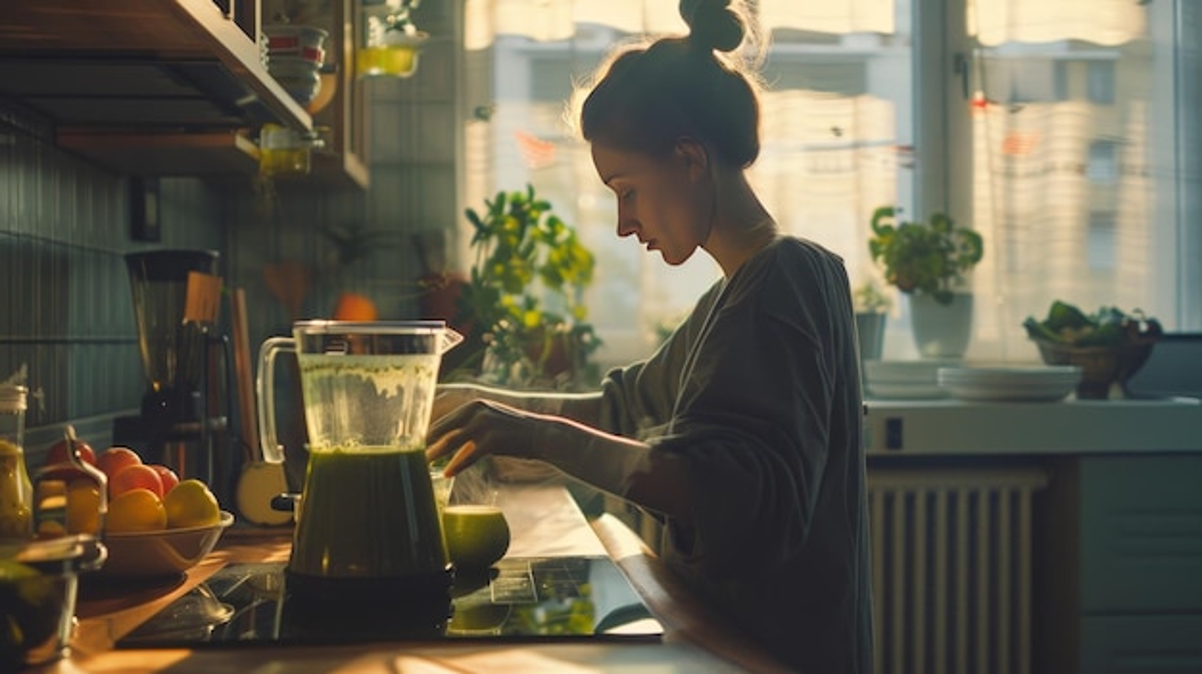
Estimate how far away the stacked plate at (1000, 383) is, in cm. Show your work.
Endpoints: (937, 381), (1080, 381)
Actual size ≈ 29.0 cm
Size in pixels = 1080 - 937 = 143 px
Focal length ≈ 1300 px
Distance = focal length · actual size / size in pixels = 1300 · 29.0 / 143 = 263.6 cm
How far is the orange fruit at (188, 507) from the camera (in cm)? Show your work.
Endpoints: (163, 503), (219, 503)
Actual size ≈ 5.2 cm
Size in pixels = 219 - 163 = 56 px
Distance = focal length · actual size / size in pixels = 1300 · 5.2 / 56 = 120.7 cm
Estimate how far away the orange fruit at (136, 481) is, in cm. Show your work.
Endpoints: (108, 482), (162, 483)
Actual size ≈ 5.2 cm
Size in pixels = √((162 - 108)² + (483 - 482)²) = 54 px
Distance = focal length · actual size / size in pixels = 1300 · 5.2 / 54 = 125.2 cm
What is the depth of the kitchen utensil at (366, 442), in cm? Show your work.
Endpoints: (378, 322), (373, 598)
Actual size ≈ 24.0 cm
Size in pixels = √((378 - 373)² + (598 - 322)²) = 276 px
Distance = focal length · actual size / size in pixels = 1300 · 24.0 / 276 = 113.0 cm
